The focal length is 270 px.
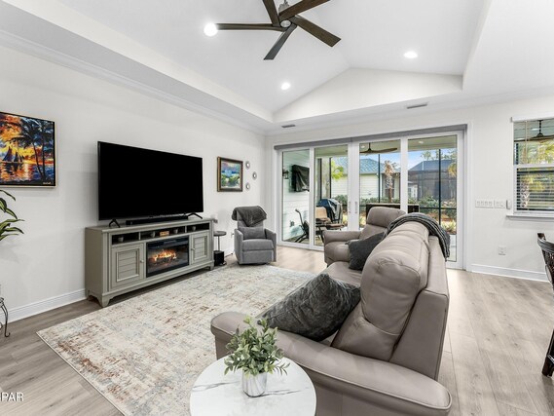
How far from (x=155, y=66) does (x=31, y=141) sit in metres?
1.53

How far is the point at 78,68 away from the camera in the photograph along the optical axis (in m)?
2.90

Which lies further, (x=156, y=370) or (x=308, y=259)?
(x=308, y=259)

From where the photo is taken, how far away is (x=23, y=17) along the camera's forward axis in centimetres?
218

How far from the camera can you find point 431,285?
1.06m

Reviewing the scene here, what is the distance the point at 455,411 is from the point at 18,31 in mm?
4440

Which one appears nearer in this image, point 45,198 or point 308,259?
point 45,198

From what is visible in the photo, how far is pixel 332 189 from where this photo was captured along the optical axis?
571 centimetres

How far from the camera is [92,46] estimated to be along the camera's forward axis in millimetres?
2604

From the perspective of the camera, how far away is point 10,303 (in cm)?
248

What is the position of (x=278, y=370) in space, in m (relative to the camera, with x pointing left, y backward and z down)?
(-0.01, -1.02, 0.61)

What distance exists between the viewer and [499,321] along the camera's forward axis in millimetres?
2698

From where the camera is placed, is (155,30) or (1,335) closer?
(1,335)

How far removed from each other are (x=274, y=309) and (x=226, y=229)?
397 cm

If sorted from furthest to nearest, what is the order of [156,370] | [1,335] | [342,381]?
[1,335]
[156,370]
[342,381]

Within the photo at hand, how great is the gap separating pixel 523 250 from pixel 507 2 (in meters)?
3.40

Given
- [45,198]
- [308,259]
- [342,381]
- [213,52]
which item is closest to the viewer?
[342,381]

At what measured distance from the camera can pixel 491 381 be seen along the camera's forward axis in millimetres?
1862

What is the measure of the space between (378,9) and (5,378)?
4.64m

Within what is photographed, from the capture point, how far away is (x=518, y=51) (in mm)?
2876

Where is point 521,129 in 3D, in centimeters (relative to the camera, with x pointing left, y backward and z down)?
(-354, -408, -115)

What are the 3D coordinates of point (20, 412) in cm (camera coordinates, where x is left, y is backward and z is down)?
(147, -148, 117)

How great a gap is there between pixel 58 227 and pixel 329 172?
4.65 m
